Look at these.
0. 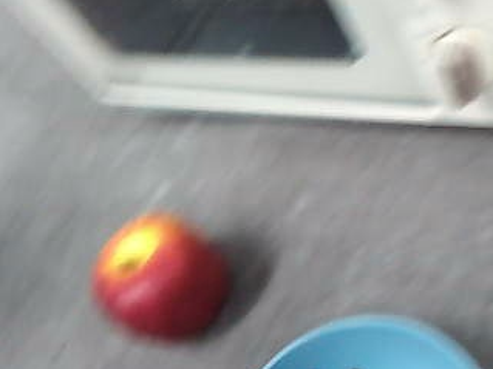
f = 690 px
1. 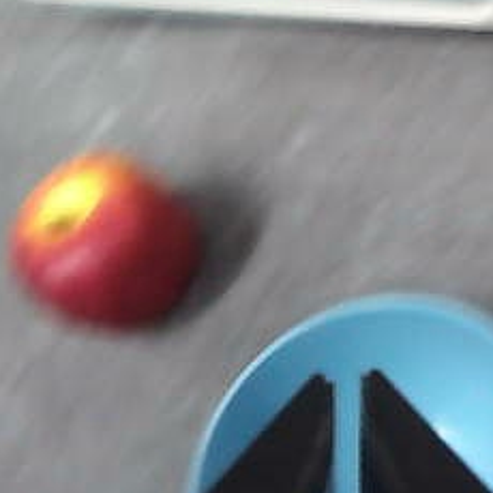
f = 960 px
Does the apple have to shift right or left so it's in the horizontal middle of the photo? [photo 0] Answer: right
